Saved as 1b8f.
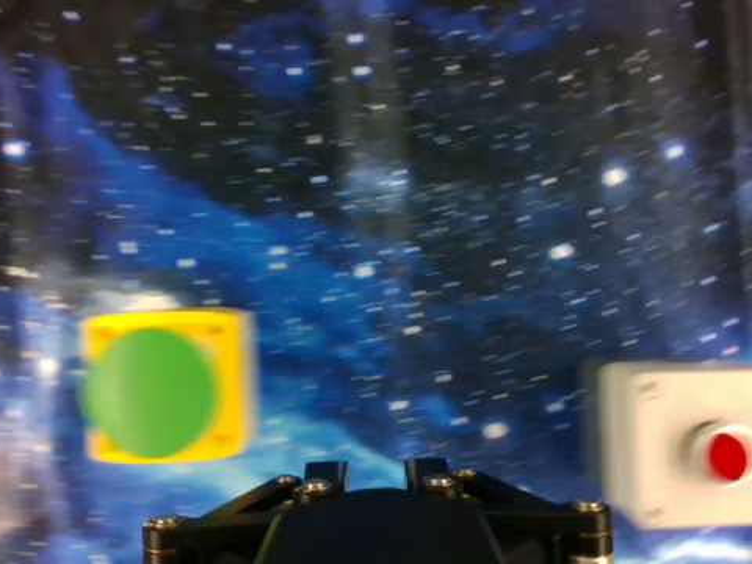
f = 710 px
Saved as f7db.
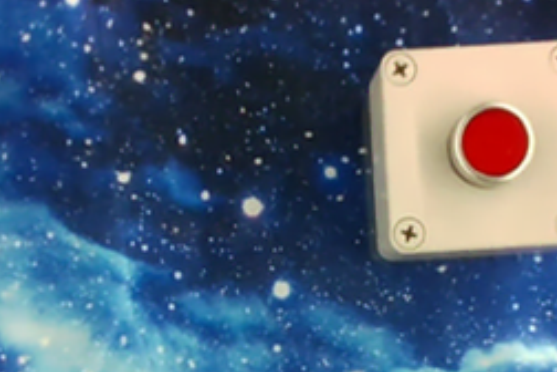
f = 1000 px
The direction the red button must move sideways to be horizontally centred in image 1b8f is left.
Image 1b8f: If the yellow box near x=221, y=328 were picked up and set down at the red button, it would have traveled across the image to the right.
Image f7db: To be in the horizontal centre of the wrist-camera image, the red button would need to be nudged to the left.
